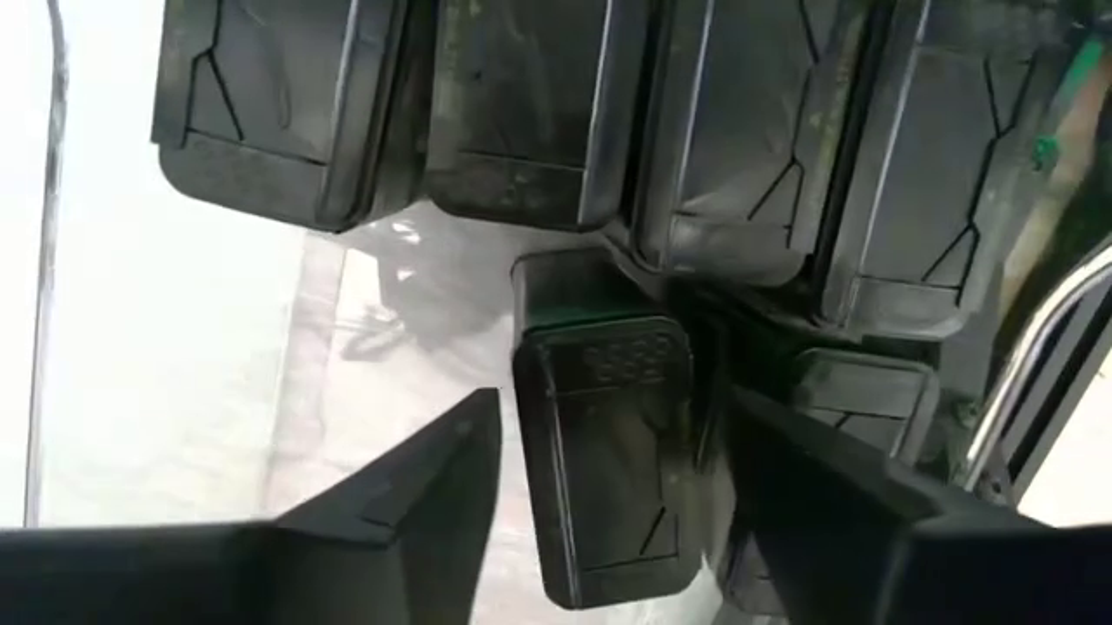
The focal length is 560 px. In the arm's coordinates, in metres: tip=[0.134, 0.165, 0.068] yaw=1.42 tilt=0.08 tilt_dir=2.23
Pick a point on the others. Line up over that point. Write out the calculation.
Others: pixel (522, 105)
Where the gripper would land: (616, 409)
Gap right in the image ≈ -0.017 m
Gap up in the image ≈ 0.055 m
Image right, in the arm's axes = (cos(yaw), sin(yaw)) = (cos(1.42), sin(1.42)) = (0.150, 0.989)
Image up, in the arm's axes = (-sin(yaw), cos(yaw)) = (-0.989, 0.150)
Move = gap right × image right + gap up × image up = -0.017 × (0.150, 0.989) + 0.055 × (-0.989, 0.150) = (-0.057, -0.009) m
Goal = tip + move = (0.134, 0.165) + (-0.057, -0.009) = (0.077, 0.156) m
Distance to move = √((-0.057)² + (-0.009)²) = 0.058 m
Already lined up (within 0.02 m)? 0.058 ≥ 0.02, so no
